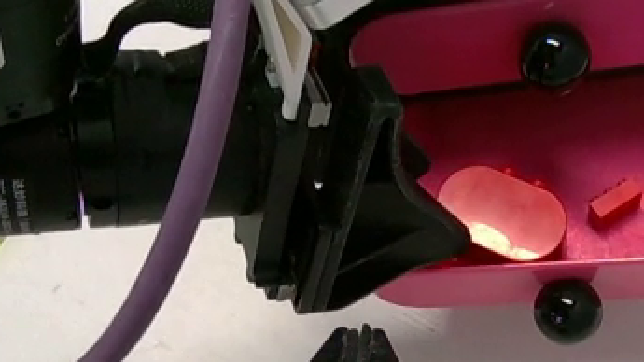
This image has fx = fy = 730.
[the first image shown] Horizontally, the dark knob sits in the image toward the right.
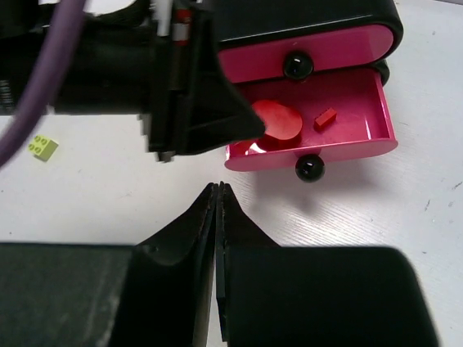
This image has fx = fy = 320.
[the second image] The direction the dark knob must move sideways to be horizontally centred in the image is left.
